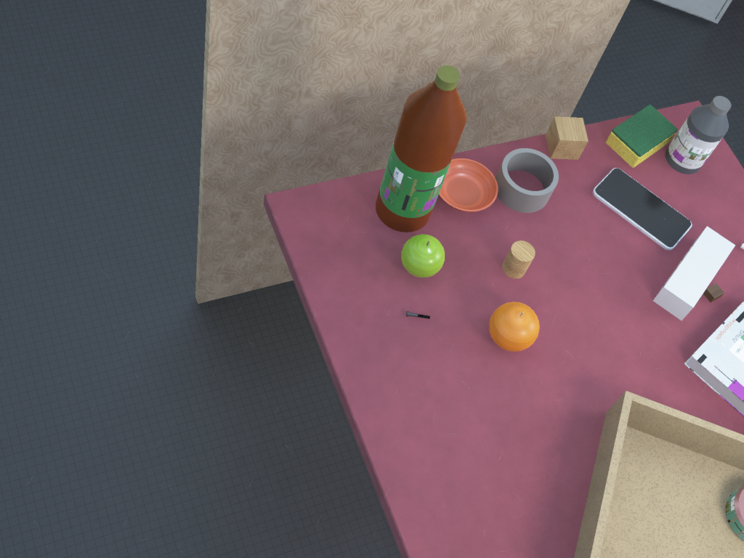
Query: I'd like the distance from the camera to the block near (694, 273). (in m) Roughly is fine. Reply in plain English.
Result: I'd say 1.6 meters.
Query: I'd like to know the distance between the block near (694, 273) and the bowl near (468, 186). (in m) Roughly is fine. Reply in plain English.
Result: It comes to 0.4 meters.
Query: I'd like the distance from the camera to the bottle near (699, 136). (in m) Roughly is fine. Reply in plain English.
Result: 1.7 meters.
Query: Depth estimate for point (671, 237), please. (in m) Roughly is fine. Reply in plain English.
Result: Roughly 1.6 meters.
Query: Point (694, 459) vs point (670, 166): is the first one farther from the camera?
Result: No
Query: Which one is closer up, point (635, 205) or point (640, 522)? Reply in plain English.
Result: Point (640, 522).
